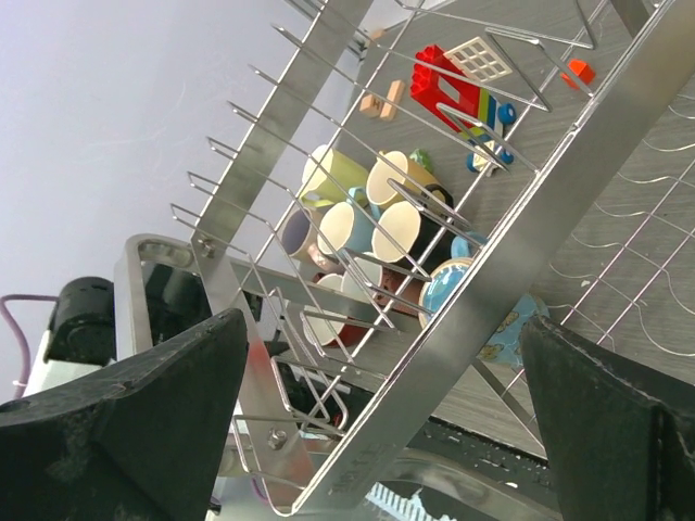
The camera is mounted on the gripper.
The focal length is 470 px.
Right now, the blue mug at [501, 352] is 12.2 inches from the gripper tips.
